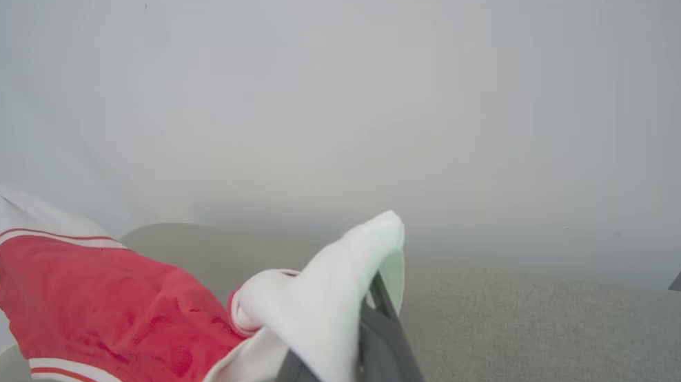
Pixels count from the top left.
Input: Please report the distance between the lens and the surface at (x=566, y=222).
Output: 50.2 centimeters
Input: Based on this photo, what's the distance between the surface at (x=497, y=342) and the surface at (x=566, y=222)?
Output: 25.0 centimeters
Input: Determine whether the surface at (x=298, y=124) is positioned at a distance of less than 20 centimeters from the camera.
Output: No
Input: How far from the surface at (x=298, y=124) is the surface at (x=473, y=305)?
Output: 35.3 centimeters
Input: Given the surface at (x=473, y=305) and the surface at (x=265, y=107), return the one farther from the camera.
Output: The surface at (x=265, y=107)
